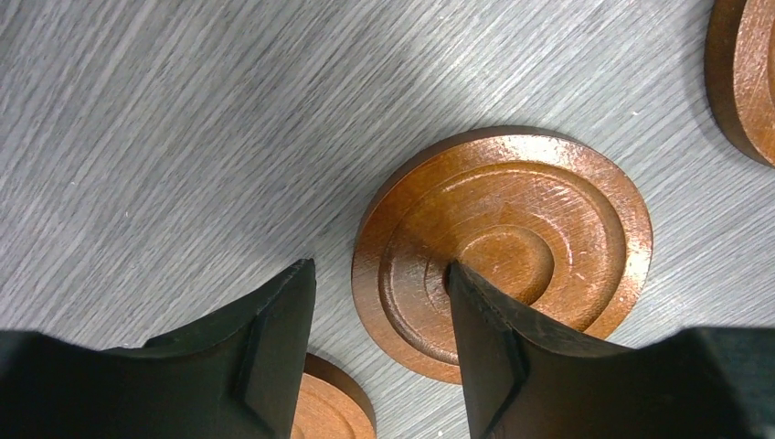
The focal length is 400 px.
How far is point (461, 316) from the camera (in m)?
0.122
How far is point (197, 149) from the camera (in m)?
0.132
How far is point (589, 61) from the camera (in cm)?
12.2
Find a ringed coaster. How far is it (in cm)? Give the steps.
Position in the image: (509, 201)
Opposite edges: (353, 292), (642, 201)
Span in the image = √((642 − 353)² + (292 − 201)²) = 303 px
Physical span ≈ 10.4 cm
Depth = focal length × physical span / span in the image = 400 × 10.4 / 303 = 13.7 cm
